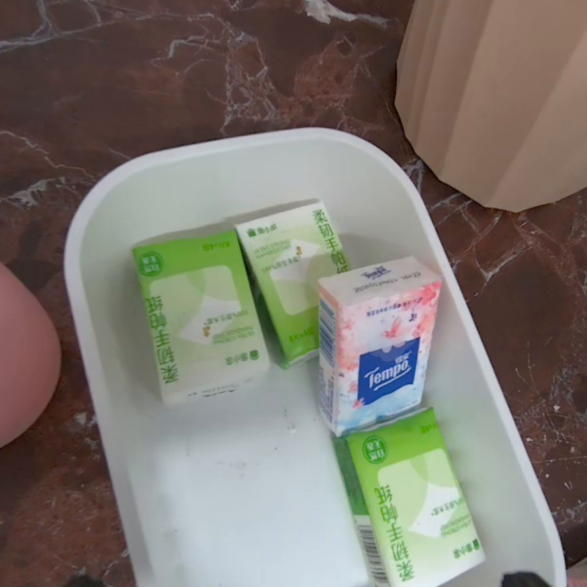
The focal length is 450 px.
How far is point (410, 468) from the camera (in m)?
0.22
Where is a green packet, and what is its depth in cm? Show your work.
Location: (413, 521)
Edges: (355, 525), (461, 491)
Apparent size = √((461 − 355)² + (525 − 491)²) = 111 px
Actual size ≈ 5.5 cm
Depth = focal length × actual size ÷ apparent size = 450 × 5.5 ÷ 111 = 22.3 cm
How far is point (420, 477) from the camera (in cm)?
22.2
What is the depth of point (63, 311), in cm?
23.4
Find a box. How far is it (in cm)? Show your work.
Location: (377, 303)
Edges: (379, 264), (379, 420)
Apparent size = 420 − 264 = 156 px
Actual size ≈ 7.4 cm
Depth = focal length × actual size ÷ apparent size = 450 × 7.4 ÷ 156 = 21.3 cm
